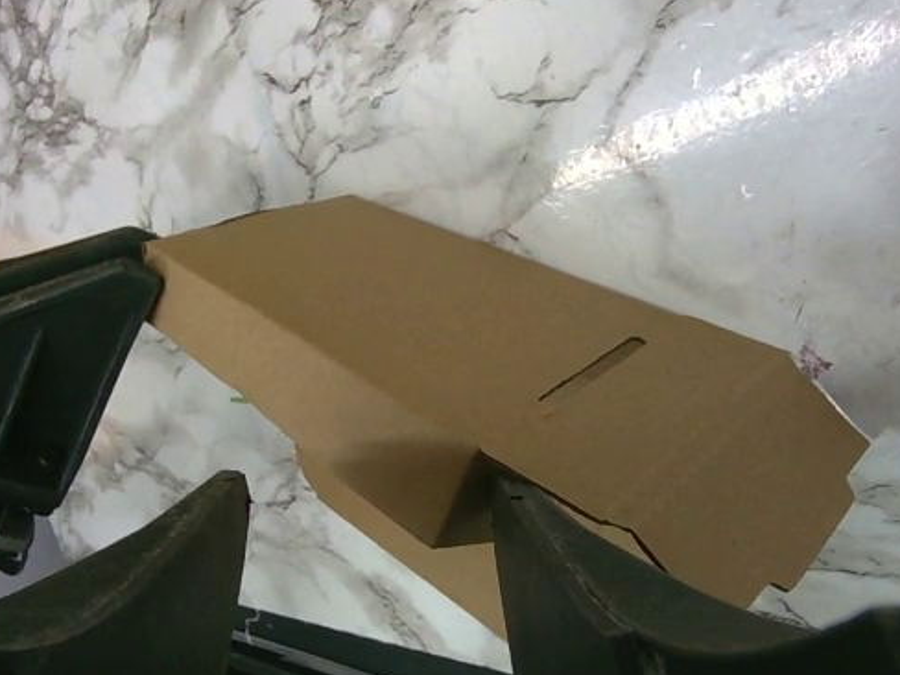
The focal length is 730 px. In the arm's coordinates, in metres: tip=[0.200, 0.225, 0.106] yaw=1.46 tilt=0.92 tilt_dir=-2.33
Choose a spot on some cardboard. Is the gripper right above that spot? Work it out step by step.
Cardboard: pixel (415, 353)
Where the gripper would land: (391, 478)
Gap right in the picture: about -0.012 m (measured parallel to the ground, though from here the point appears right of the landing spot)
Gap up in the picture: about 0.020 m
Picture right, in the arm's axes = (cos(yaw), sin(yaw)) = (cos(1.46), sin(1.46)) = (0.111, 0.994)
Picture up, in the arm's axes = (-sin(yaw), cos(yaw)) = (-0.994, 0.111)
Move = gap right * picture right + gap up * picture up = -0.012 * (0.111, 0.994) + 0.020 * (-0.994, 0.111) = (-0.021, -0.010) m
New position = tip + move = (0.200, 0.225) + (-0.021, -0.010) = (0.179, 0.215) m
Length of the move = sqrt((-0.021)^2 + (-0.010)^2) = 0.023 m
Lined up (within 0.02 m)? 0.023 >= 0.02, so no
